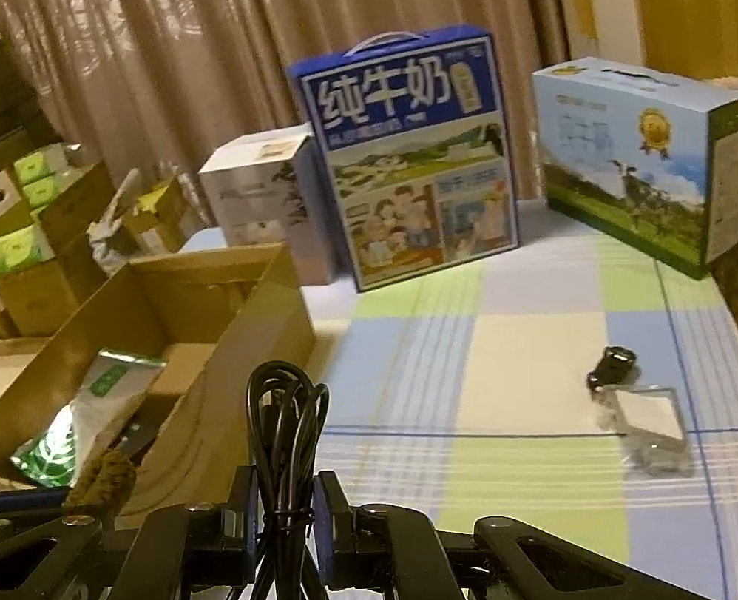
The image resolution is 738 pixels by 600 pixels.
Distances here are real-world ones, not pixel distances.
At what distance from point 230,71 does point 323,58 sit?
3.917 feet

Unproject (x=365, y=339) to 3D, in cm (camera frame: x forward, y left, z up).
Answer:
(60.2, 0.3, -4.3)

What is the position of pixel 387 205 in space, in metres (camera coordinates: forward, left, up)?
(0.628, -0.023, 0.108)

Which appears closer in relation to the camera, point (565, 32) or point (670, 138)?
point (670, 138)

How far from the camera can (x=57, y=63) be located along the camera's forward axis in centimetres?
168.1

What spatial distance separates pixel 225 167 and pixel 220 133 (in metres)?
1.199

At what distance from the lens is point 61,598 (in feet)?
0.190

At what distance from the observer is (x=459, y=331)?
58.3 centimetres

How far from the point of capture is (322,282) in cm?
71.1

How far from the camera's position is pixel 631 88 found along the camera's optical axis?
1.802 feet

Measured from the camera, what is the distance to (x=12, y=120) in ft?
5.553

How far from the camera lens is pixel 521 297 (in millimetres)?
607

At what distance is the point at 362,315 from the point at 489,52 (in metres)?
0.334

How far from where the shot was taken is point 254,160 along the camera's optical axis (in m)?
0.633

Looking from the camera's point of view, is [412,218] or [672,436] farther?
[412,218]

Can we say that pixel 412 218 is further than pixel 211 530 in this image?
Yes

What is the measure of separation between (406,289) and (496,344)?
0.153 metres
